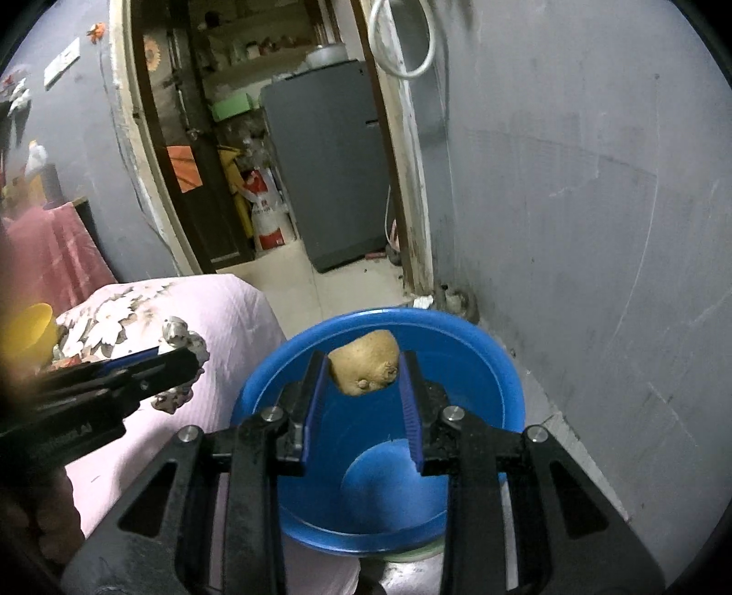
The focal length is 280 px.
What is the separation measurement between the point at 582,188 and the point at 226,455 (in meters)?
0.529

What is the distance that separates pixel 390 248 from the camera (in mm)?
1228

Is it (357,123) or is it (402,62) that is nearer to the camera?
(402,62)

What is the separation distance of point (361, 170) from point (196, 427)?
111.9cm

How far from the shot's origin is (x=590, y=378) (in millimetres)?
410

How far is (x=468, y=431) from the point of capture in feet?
0.221

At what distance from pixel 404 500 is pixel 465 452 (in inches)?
15.72

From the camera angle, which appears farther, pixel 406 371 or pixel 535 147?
pixel 535 147

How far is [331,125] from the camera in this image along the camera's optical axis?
0.932 meters

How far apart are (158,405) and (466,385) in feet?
0.973

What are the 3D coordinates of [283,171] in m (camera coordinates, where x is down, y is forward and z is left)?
(-0.450, 0.969, 0.291)

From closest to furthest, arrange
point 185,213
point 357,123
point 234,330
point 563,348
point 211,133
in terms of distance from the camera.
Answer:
point 234,330, point 563,348, point 185,213, point 357,123, point 211,133

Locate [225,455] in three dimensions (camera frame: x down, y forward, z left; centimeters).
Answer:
(4.8, 6.5, 3.9)

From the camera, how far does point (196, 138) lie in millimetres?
1123

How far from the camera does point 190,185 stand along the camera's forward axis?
1250 mm

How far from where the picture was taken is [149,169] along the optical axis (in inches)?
21.34

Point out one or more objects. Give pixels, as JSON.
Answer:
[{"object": "yellow bowl", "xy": [27, 327]}]

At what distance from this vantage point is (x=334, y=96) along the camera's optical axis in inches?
34.51
